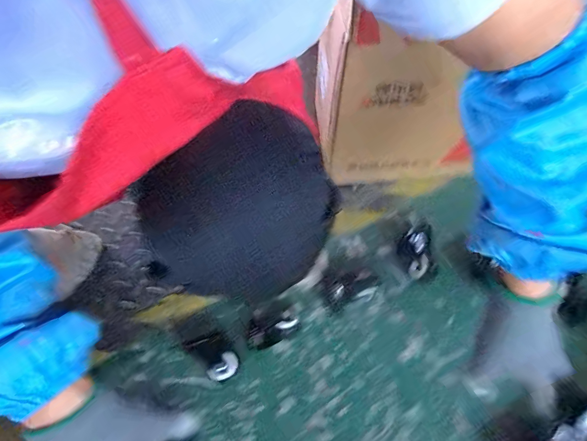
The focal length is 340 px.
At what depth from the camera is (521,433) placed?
44.2cm

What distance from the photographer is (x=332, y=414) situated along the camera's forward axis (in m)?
0.474

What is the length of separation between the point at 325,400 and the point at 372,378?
73mm

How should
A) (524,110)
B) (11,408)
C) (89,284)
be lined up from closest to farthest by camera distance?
(524,110) → (11,408) → (89,284)

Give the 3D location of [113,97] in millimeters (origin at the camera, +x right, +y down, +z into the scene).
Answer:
(-81, -56, 153)

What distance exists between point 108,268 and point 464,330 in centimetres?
57.6

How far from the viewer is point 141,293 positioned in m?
0.561

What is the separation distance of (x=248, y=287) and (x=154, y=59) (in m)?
0.451

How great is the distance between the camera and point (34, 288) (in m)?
0.274

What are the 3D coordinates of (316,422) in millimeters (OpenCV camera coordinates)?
(32, 272, 470)

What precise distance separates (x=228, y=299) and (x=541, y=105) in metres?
0.481

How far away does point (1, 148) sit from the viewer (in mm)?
167

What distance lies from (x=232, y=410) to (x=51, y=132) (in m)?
0.434

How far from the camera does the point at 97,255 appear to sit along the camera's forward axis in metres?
0.581

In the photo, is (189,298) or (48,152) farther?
(189,298)

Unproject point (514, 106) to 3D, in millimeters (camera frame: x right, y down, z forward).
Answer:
(153, -79, 229)

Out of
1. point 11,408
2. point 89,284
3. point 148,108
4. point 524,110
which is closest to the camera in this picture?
point 148,108

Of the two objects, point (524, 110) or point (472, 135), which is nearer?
point (524, 110)

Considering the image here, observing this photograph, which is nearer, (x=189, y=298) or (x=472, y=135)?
(x=472, y=135)

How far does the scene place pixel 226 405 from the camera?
18.99 inches

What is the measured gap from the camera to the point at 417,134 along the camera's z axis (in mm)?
609

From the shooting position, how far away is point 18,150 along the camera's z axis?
0.558 feet

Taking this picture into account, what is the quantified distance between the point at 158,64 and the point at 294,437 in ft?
1.557
